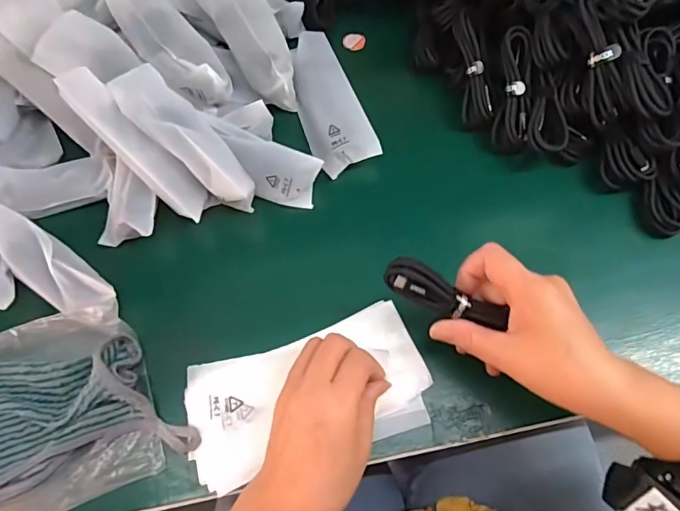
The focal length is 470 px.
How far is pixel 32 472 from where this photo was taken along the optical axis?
13.54 inches

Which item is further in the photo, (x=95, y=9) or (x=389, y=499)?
(x=389, y=499)

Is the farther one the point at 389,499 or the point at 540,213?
the point at 389,499

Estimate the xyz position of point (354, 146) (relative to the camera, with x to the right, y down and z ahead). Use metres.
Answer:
(0.014, -0.100, 0.432)

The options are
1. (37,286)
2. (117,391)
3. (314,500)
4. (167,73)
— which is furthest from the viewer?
(167,73)

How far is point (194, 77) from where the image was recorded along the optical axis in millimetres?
425

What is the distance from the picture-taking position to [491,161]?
457 mm

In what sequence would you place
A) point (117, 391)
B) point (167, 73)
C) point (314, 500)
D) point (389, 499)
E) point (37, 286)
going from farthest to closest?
point (389, 499) → point (167, 73) → point (37, 286) → point (117, 391) → point (314, 500)

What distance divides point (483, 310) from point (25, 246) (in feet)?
1.21

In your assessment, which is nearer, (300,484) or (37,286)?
(300,484)

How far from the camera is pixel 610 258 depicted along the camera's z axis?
1.388 feet

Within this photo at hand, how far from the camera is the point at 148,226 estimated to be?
398 mm

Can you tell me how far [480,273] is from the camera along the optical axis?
1.085 ft

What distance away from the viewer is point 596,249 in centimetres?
42.8

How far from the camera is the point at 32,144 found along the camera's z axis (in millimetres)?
445

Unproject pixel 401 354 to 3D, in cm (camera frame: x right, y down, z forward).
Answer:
(4.9, 7.7, 37.3)

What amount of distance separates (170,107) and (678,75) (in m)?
0.44

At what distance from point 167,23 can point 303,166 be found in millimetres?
191

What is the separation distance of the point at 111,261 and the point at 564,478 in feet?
1.48

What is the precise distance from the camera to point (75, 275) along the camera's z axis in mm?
377

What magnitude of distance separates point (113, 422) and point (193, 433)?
0.06 meters

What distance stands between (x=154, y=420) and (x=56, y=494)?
0.08 meters

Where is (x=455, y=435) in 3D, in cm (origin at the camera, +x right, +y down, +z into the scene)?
(8.7, 13.4, 35.7)
